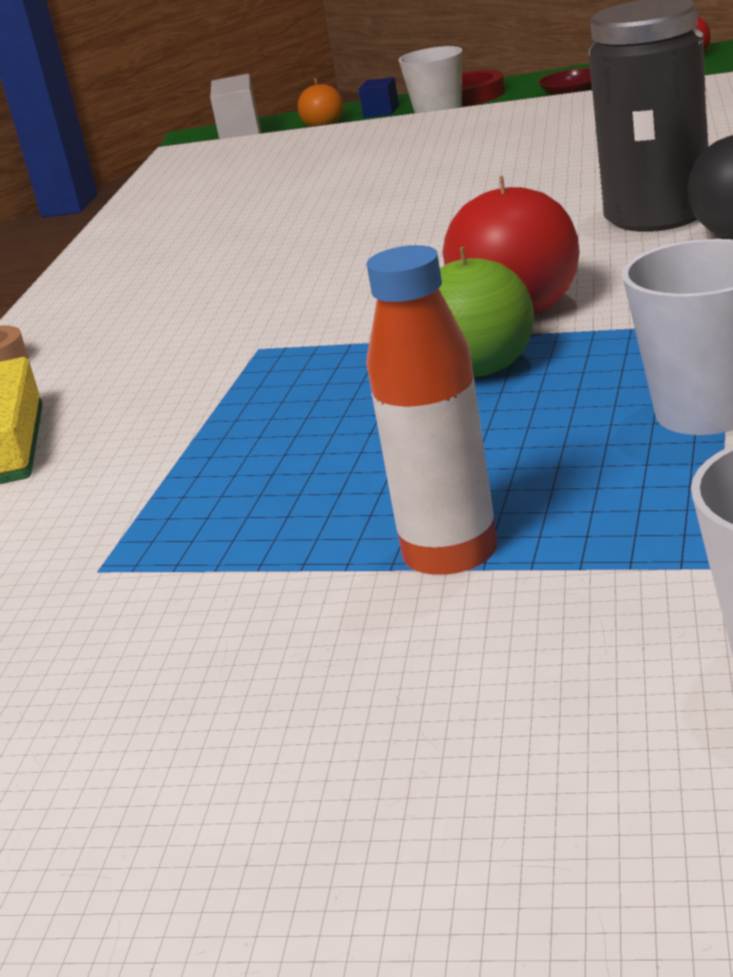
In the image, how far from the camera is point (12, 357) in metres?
0.940

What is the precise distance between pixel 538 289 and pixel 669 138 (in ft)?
0.571

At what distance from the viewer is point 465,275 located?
30.73 inches

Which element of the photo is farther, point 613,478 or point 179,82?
point 179,82

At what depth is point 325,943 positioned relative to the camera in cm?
45.8

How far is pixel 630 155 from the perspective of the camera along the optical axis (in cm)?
94.3

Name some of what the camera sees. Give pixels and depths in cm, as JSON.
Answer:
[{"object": "bottle", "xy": [428, 416], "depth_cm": 59.7}]

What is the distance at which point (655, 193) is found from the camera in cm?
95.0

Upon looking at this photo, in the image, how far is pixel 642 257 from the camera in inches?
28.15

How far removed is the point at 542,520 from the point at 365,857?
0.223 m

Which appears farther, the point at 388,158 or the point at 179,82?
the point at 179,82

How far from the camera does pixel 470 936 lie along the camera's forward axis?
450mm

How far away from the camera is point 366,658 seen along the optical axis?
1.939ft

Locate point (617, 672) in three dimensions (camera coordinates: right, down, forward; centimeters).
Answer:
(9.9, 7.2, 55.5)

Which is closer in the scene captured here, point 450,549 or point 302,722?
point 302,722

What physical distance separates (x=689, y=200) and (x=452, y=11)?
10.405ft

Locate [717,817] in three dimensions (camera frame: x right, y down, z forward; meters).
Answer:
(0.118, 0.111, 0.478)

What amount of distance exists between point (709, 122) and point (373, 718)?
78.0 cm
